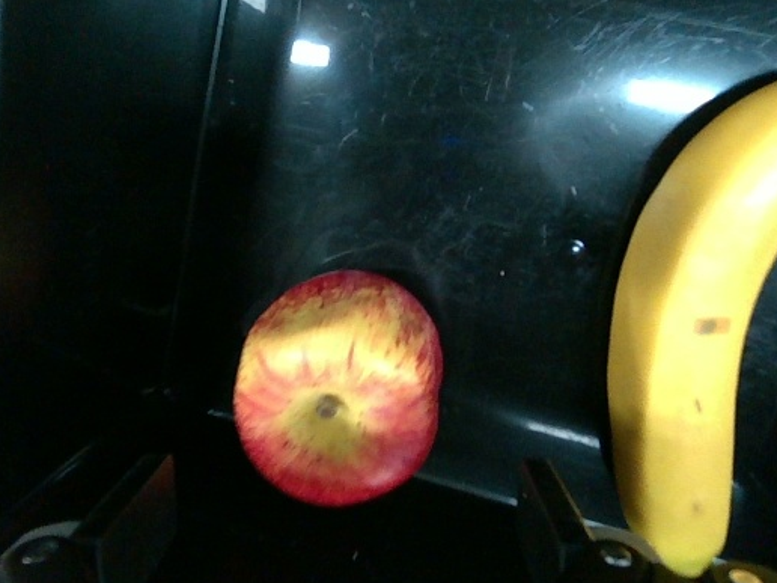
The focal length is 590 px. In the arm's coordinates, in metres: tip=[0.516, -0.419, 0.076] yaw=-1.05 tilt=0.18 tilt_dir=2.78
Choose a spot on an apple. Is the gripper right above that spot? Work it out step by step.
Apple: pixel (338, 386)
Going straight down, the gripper lands at: (352, 469)
Offset right in the picture ~ -0.004 m
Offset up in the picture ~ 0.028 m
Picture right, in the arm's axes = (cos(yaw), sin(yaw)) = (cos(-1.05), sin(-1.05)) = (0.498, -0.867)
Picture up, in the arm's axes = (-sin(yaw), cos(yaw)) = (0.867, 0.498)
Move = offset right * picture right + offset up * picture up = -0.004 * (0.498, -0.867) + 0.028 * (0.867, 0.498) = (0.022, 0.017) m
Target = tip + move = (0.516, -0.419) + (0.022, 0.017) = (0.538, -0.402) m
Distance to move = sqrt(0.022**2 + 0.017**2) = 0.028 m
Lined up (within 0.02 m)? 0.028 >= 0.02, so no
